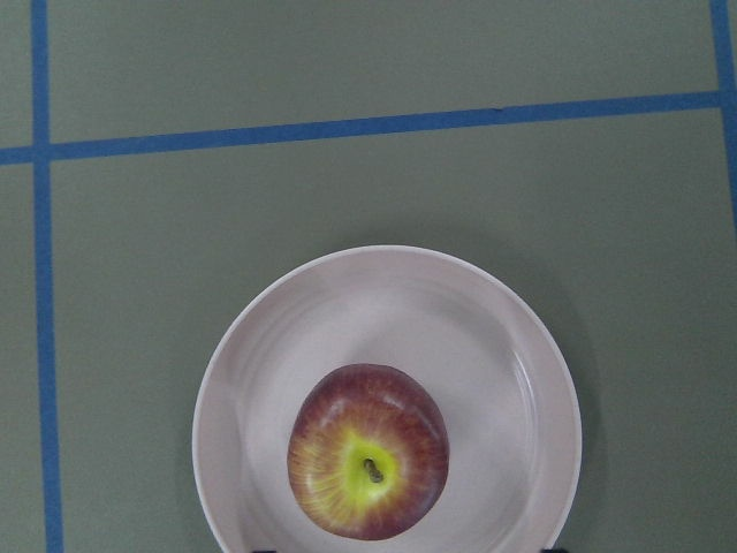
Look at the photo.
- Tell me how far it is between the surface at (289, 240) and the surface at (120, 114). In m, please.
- 0.126 m
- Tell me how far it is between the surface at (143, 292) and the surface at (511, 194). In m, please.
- 0.221 m
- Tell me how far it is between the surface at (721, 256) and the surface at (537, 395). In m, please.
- 0.133 m
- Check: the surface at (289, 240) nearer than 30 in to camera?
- yep
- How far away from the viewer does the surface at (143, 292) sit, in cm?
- 31.1 cm
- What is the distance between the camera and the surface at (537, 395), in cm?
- 28.9 cm
